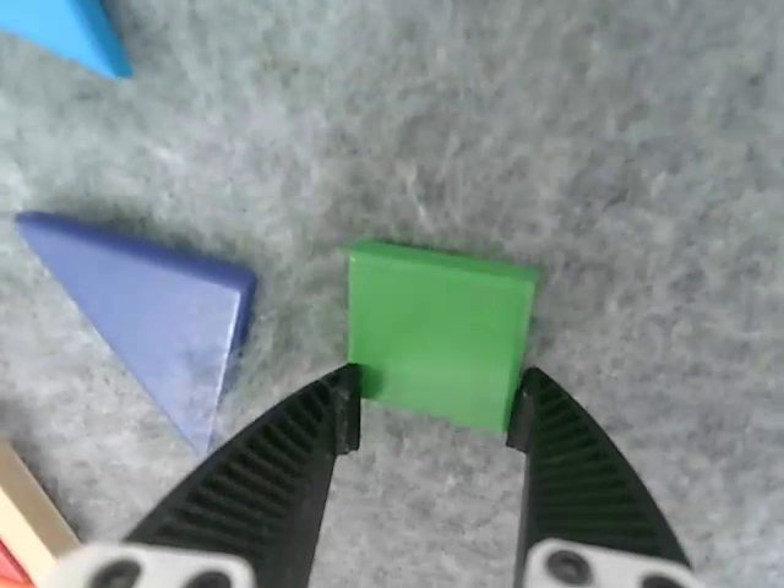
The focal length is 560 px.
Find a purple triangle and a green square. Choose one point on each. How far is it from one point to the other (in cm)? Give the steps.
Purple triangle: at (152, 317), depth ≈ 11.4 cm
Green square: at (441, 333), depth ≈ 10.7 cm
Gap in the image plane ≈ 5.8 cm
Depth gap = 11.4 − 10.7 = 0.7 cm
Straight-line distance = √(gap in the image plane² + depth gap²) = √(5.8² + 0.7²) = 5.8 cm
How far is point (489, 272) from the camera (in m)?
0.101
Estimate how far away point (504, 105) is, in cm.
10.0
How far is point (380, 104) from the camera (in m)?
0.101
